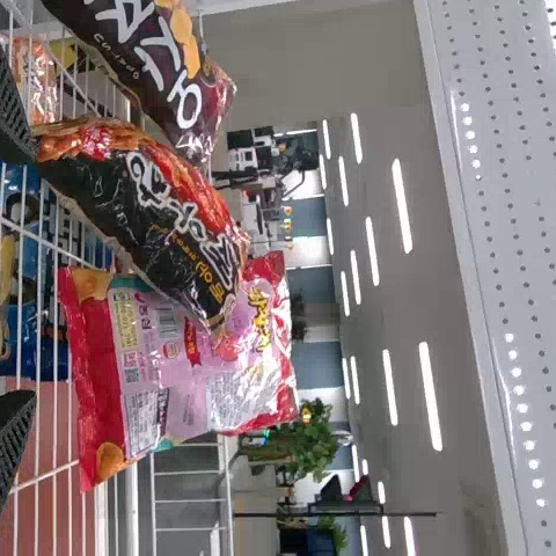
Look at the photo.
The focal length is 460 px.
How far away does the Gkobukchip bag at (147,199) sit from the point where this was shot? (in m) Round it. 0.35 meters
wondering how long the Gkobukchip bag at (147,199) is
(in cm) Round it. 19 centimeters
